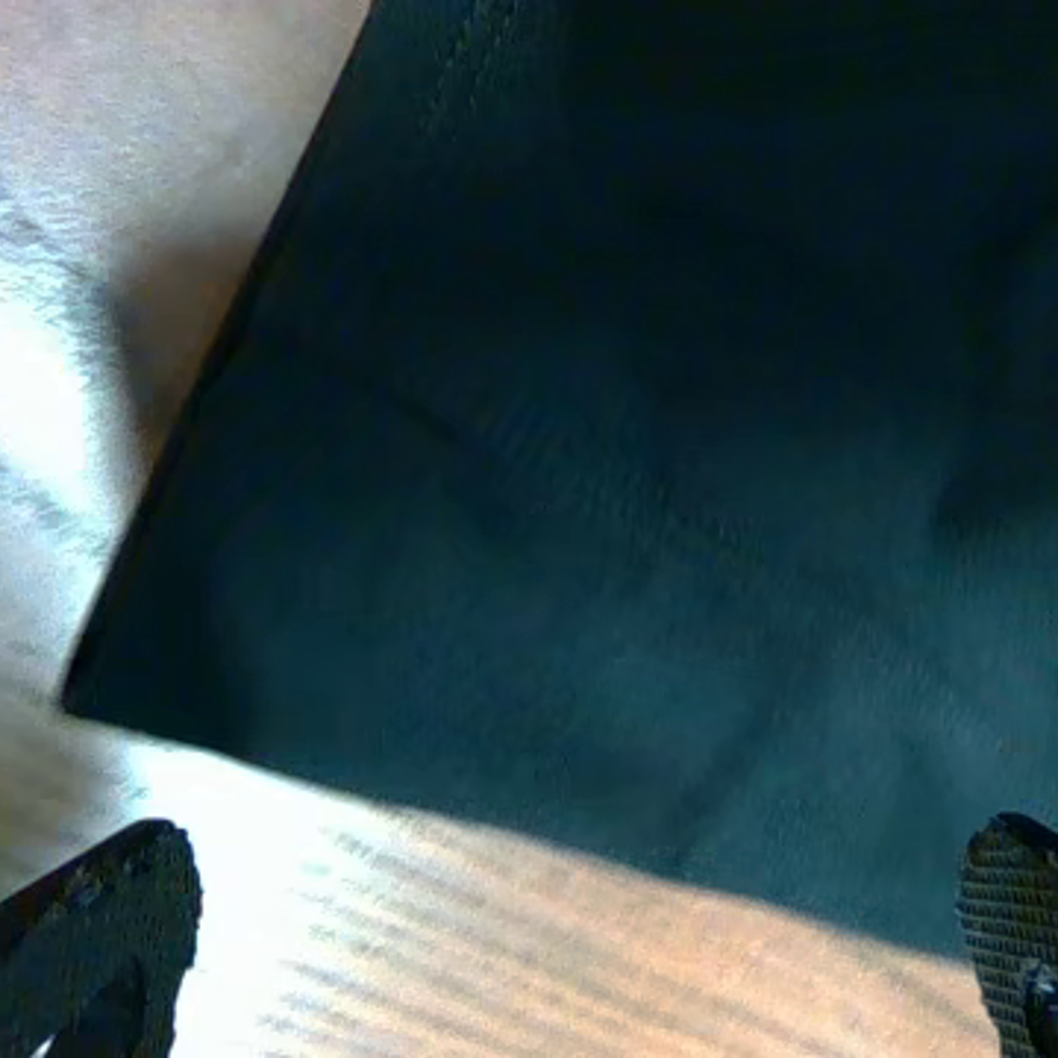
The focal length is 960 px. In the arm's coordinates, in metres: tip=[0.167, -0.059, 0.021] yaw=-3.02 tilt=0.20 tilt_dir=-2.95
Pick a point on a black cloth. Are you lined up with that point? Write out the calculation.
Black cloth: pixel (833, 468)
Spot straight below the gripper: (530, 689)
Offset right in the picture ≈ 0.039 m
Offset up in the picture ≈ 0.028 m
Picture right, in the arm's axes = (cos(yaw), sin(yaw)) = (cos(-3.02), sin(-3.02)) = (-0.993, -0.121)
Picture up, in the arm's axes = (-sin(yaw), cos(yaw)) = (0.121, -0.993)
Move = offset right × picture right + offset up × picture up = 0.039 × (-0.993, -0.121) + 0.028 × (0.121, -0.993) = (-0.035, -0.033) m
New position = tip + move = (0.167, -0.059) + (-0.035, -0.033) = (0.132, -0.092) m
Distance to move = √((-0.035)² + (-0.033)²) = 0.048 m
Lined up (within 0.02 m)? 0.048 ≥ 0.02, so no
